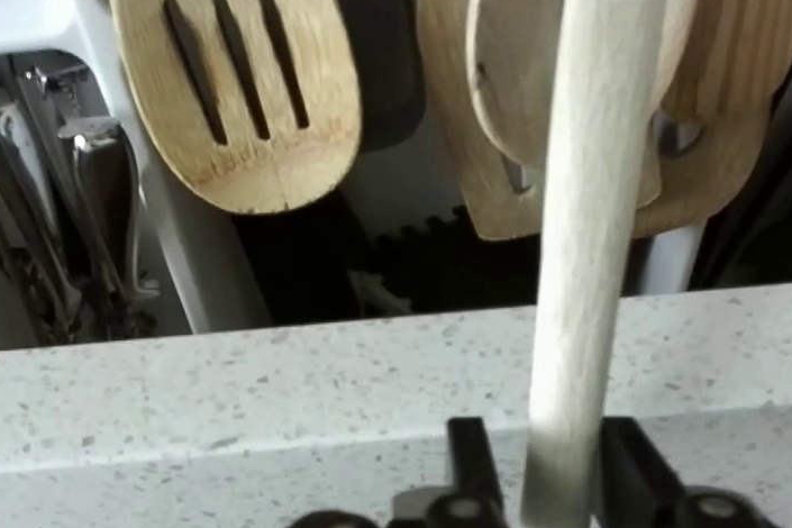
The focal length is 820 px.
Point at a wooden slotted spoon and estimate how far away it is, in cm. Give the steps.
Pixel: (235, 52)
Endpoints: (134, 94), (358, 94)
Apparent size = 358 − 134 = 224 px
Real size ≈ 5.8 cm
Depth = focal length × real size / apparent size = 820 × 5.8 / 224 = 21.2 cm
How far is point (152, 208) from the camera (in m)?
0.273
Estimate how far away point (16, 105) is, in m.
0.251
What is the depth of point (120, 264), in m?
0.294
